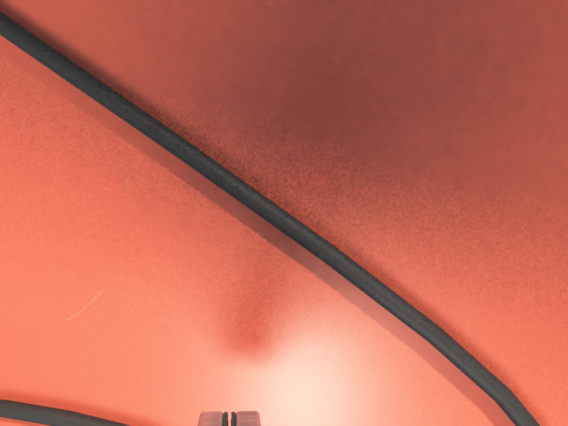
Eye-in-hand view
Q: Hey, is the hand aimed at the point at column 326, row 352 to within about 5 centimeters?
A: yes
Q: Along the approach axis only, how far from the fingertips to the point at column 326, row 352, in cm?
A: 1.9 centimeters
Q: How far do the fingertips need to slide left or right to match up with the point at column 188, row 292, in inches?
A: left 0.6 inches
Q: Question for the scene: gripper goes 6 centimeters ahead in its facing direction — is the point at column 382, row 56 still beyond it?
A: no
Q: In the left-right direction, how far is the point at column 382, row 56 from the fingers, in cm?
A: right 4.2 centimeters
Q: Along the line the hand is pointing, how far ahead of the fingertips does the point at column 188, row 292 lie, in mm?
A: 28 millimeters
